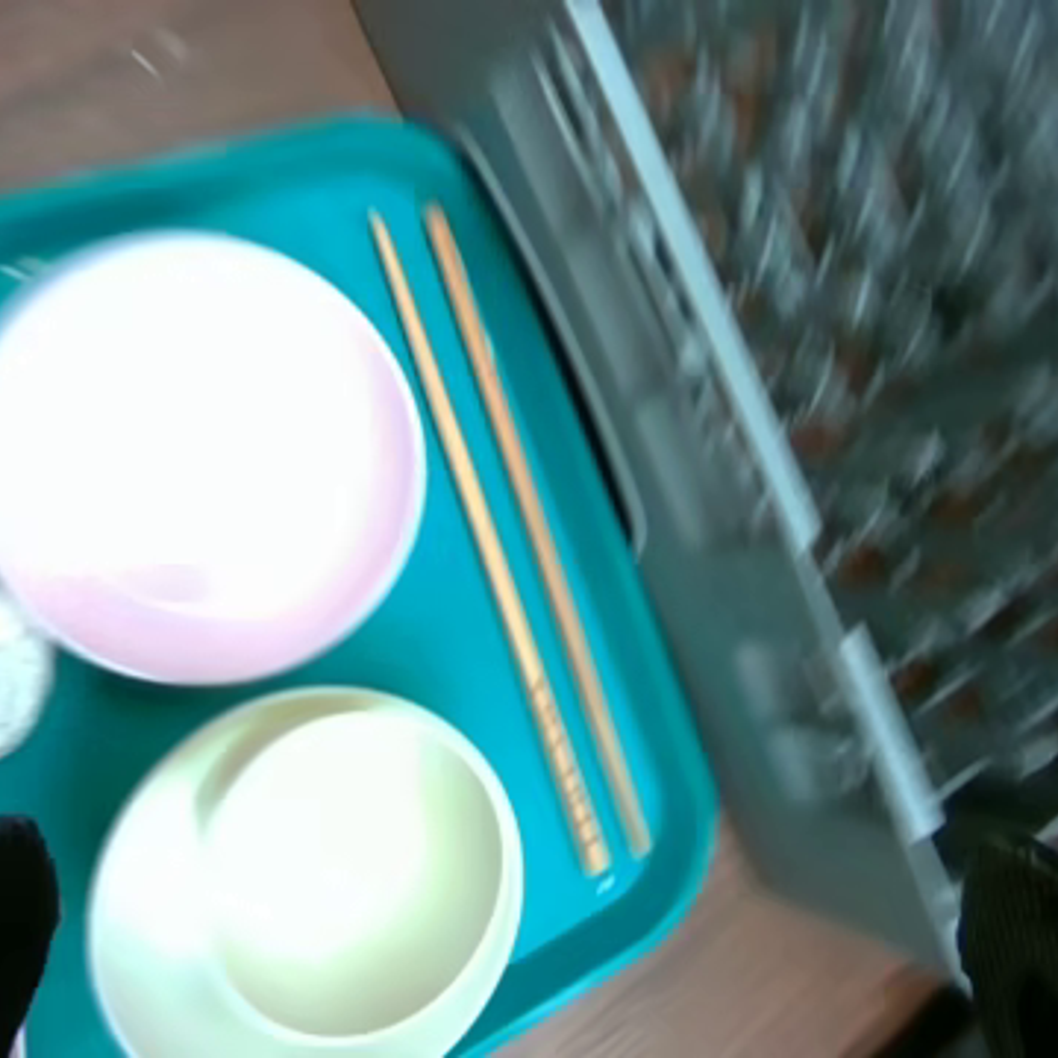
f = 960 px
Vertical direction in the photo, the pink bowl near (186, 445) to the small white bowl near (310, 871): down.
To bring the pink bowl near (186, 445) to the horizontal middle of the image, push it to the right.
